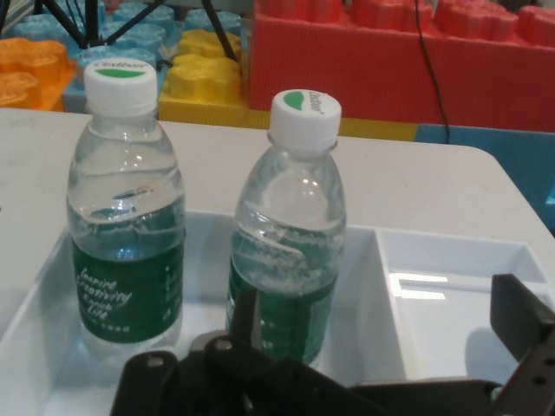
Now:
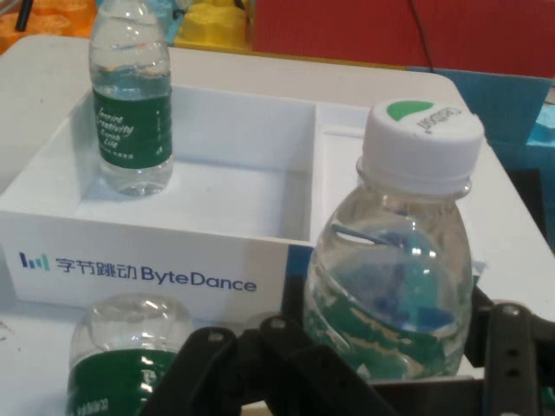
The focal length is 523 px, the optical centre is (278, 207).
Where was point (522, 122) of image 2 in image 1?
[542, 180]
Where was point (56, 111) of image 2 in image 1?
[19, 225]
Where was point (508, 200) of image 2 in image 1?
out of view
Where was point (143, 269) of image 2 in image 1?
out of view
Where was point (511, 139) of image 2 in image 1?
[530, 197]
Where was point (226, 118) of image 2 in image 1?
hidden
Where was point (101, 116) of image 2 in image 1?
[83, 278]
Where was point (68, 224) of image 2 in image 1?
out of view
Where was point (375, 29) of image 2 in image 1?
[385, 84]
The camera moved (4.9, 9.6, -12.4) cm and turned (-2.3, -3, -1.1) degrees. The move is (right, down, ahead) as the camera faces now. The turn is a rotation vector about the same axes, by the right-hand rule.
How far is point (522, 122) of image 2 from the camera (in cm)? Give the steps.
In image 1: (542, 180)
Lens distortion: small
With the camera's turn undone = (542, 180) rotated by (2.3, 3, 1.1) degrees = (579, 163)
Parallax in x = 579 - 522 = 57 px
Pixels from centre = 579 - 278 = 301 px
Depth = (focal length * move right - pixels from centre * move ahead) / parallax = (523 * 4.9 - 301 * (-12.4)) / 57 = (2562.7 - (-3732.4)) / 57 = 6295.1 / 57 = 110.4 cm
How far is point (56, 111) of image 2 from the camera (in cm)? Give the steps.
In image 1: (19, 225)
Lens distortion: small
With the camera's turn undone = (19, 225) rotated by (2.3, 3, 1.1) degrees = (52, 199)
Parallax in y = 199 - 111 = 88 px
Pixels from centre = 199 - 207 = -8 px
Depth = (focal length * move down - pixels from centre * move ahead) / parallax = (523 * 9.6 - (-8) * (-12.4)) / 88 = (5020.8 - 99.2) / 88 = 4921.6 / 88 = 55.9 cm
